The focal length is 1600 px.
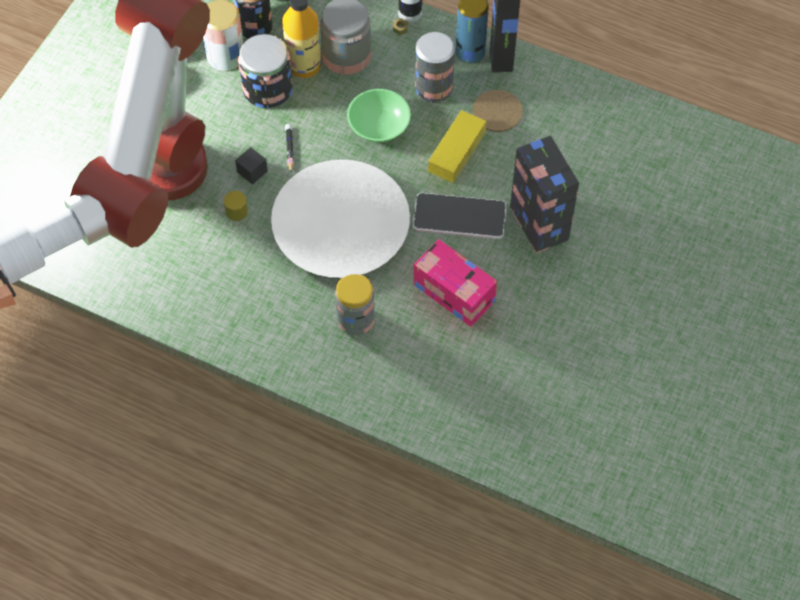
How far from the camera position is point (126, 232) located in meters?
2.309

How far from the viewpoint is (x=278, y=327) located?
2.589 meters

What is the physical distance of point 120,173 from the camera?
7.650 feet

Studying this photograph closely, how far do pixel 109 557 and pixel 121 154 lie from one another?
0.993 m

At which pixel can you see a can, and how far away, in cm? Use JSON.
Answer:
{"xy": [471, 30], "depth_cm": 276.3}

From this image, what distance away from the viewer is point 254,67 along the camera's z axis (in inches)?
106.78

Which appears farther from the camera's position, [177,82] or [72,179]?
[72,179]

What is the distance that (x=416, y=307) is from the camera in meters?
2.608

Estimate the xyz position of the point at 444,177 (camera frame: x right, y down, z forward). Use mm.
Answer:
(76, -208, 2723)

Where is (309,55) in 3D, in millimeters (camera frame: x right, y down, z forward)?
(-157, -424, 2780)

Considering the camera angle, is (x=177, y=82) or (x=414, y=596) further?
(x=414, y=596)

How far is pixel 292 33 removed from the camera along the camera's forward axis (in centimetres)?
272.7

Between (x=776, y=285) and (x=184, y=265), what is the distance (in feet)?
3.197

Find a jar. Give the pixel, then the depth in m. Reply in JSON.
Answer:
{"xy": [355, 304], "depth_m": 2.493}

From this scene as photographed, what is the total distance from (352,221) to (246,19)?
431mm

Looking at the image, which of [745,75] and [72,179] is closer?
[72,179]

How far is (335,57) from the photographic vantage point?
9.160ft

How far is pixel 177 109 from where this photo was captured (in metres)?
2.565

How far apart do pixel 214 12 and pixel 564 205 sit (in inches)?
27.57
